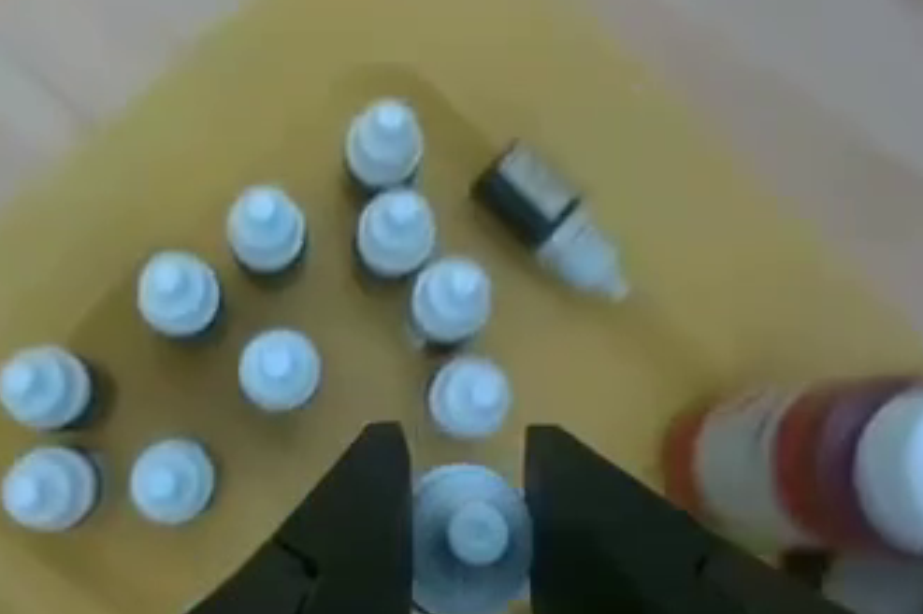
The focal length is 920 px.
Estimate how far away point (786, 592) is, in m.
0.07
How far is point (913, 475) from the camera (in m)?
0.15
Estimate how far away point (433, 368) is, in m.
0.24
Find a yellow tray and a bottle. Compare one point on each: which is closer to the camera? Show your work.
Yellow tray: pixel (413, 12), depth ≈ 25.4 cm
Bottle: pixel (265, 225), depth ≈ 19.8 cm
Compare the depths: 19.8 < 25.4
Closer to the camera: bottle
